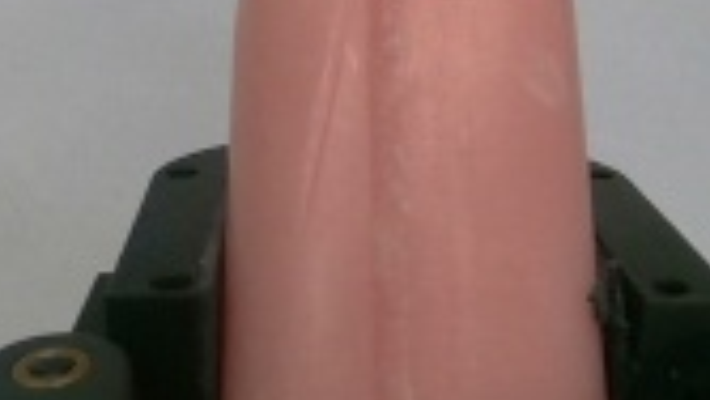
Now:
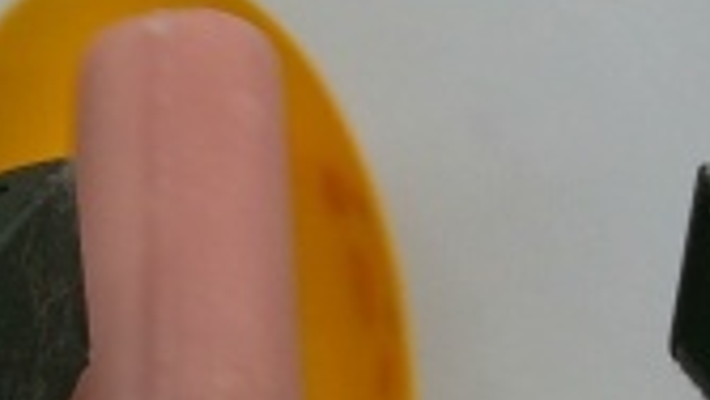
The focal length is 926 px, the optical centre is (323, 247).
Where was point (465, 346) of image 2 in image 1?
out of view
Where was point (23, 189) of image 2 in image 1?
on the gripper
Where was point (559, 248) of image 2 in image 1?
out of view
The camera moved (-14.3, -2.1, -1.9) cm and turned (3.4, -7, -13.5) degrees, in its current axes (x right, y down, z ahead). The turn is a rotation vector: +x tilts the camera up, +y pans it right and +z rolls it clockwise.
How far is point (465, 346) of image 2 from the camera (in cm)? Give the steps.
In image 1: out of view, so can't triangulate
Depth ~ 19.8 cm
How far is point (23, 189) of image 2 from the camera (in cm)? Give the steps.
In image 1: it moves with the camera, so can't triangulate
Depth ~ 9.7 cm
